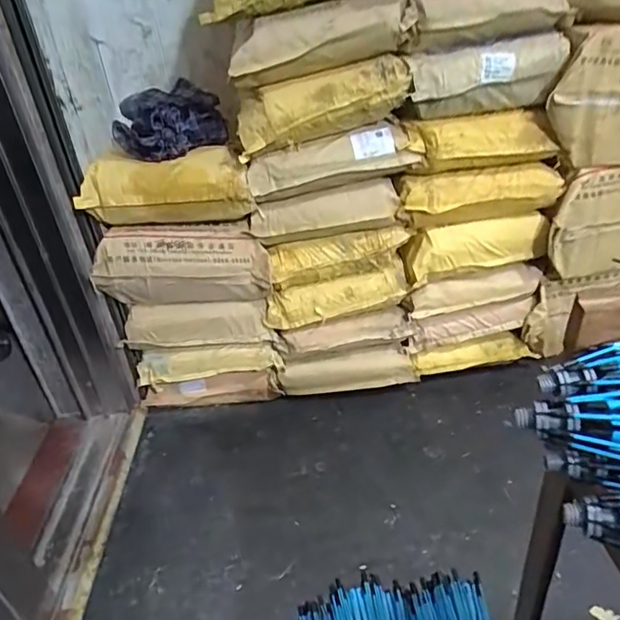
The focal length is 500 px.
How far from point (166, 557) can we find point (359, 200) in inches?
38.54

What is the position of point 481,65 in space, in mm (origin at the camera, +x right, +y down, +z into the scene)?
(391, -557, 1143)

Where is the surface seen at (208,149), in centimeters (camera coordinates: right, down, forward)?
(-26.1, -41.5, 129.3)

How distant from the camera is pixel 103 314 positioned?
4.508 feet

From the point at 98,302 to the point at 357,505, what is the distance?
85.8 cm

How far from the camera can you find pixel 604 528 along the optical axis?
309 mm

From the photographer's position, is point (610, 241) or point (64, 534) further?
point (610, 241)

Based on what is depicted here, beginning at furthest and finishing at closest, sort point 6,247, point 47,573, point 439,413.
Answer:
point 439,413, point 6,247, point 47,573

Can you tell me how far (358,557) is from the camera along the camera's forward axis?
111.0 centimetres

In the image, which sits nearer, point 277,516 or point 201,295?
point 277,516

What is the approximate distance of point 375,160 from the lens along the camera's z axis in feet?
4.089

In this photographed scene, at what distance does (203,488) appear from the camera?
4.171 feet

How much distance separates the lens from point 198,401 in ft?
4.964

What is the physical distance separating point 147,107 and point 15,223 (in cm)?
42.4

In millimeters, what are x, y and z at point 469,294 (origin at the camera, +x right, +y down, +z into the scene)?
(451, -44, 1417)

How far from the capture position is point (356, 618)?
789 millimetres

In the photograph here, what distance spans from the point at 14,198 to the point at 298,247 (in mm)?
690

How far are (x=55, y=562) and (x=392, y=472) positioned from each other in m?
0.817

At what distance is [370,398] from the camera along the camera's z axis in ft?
4.869

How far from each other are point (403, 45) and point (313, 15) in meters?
0.221

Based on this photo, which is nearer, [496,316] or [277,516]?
[277,516]

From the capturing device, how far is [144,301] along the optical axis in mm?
1375

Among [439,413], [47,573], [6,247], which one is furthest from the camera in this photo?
[439,413]
